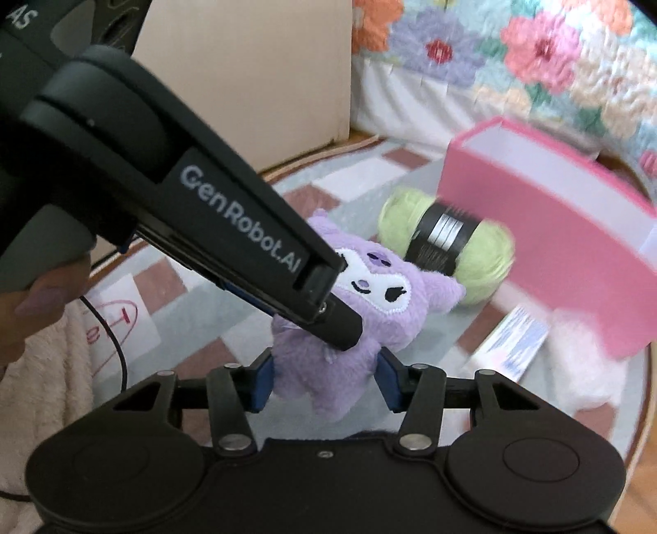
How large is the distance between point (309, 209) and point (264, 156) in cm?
12.5

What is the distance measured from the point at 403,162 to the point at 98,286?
44.6cm

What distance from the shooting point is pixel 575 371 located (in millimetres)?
181

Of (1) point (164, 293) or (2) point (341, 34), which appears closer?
(1) point (164, 293)

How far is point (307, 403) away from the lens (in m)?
0.205

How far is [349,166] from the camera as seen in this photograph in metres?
0.418

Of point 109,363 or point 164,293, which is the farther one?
point 164,293

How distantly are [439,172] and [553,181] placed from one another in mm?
180

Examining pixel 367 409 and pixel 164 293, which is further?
pixel 164 293

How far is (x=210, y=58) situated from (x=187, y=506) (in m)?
0.377

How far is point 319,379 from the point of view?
0.440 feet

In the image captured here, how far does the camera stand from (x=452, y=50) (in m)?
0.362

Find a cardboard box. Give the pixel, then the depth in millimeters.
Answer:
(255, 78), 311 millimeters

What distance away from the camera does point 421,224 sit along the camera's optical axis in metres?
0.234

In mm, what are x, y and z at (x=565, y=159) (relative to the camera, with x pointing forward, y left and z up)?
(299, -326, 169)

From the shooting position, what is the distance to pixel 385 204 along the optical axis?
266mm

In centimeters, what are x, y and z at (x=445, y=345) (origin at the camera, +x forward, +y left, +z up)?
(23.6, -9.7, -5.2)

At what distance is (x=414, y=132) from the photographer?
0.466m
